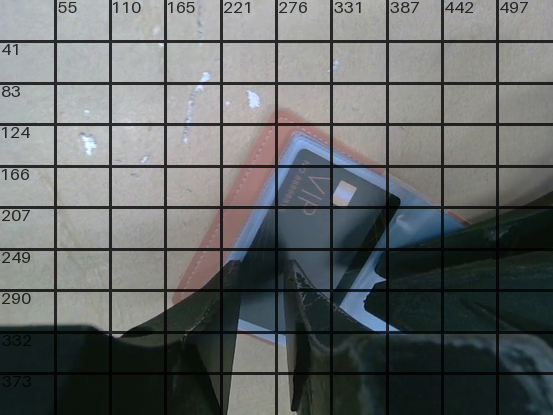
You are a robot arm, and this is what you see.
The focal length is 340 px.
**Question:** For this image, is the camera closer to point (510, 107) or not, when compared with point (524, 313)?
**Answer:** No.

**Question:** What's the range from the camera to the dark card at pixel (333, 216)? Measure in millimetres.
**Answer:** 154 mm.

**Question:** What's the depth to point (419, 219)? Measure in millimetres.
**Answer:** 160 mm.

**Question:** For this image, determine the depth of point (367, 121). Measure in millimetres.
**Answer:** 152 mm.

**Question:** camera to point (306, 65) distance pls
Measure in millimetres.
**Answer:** 141 mm.

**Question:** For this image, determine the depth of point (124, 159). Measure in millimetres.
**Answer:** 142 mm.

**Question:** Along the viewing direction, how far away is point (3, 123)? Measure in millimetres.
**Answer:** 132 mm.

